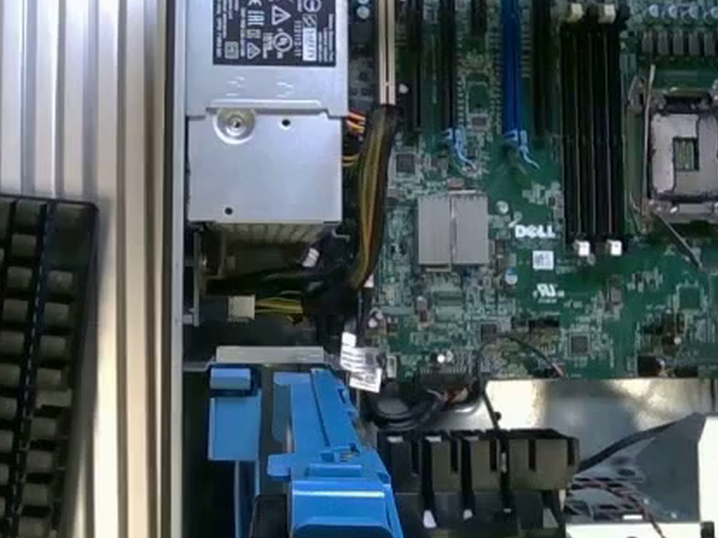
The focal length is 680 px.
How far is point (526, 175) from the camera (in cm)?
43.6
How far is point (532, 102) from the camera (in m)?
0.438
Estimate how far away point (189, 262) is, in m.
0.298
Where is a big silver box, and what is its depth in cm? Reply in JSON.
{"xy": [265, 125], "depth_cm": 28.0}
